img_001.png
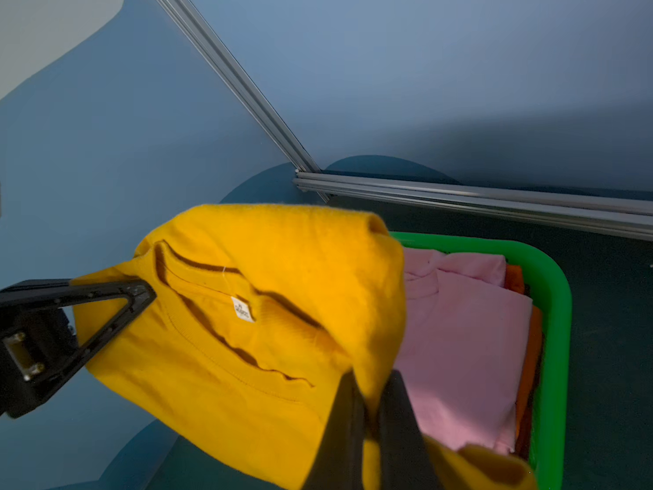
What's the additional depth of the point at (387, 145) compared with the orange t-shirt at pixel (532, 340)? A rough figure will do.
212 millimeters
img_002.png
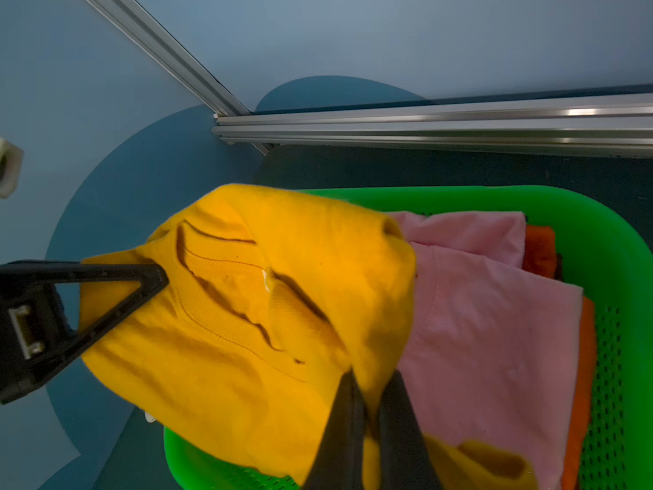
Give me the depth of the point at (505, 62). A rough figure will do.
250 millimeters
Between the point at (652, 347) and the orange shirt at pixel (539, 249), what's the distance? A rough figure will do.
75 millimeters
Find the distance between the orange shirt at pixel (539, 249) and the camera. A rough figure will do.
194 millimeters
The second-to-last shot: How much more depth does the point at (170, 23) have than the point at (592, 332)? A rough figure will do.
151 millimeters
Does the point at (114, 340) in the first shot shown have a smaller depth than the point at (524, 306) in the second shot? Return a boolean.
False
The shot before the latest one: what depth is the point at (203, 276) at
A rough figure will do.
192 millimeters
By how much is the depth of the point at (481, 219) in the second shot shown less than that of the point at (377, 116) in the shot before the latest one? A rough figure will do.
268 millimeters
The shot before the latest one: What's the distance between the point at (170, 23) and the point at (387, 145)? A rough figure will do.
389 millimeters
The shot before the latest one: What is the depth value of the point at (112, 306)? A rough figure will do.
226 millimeters
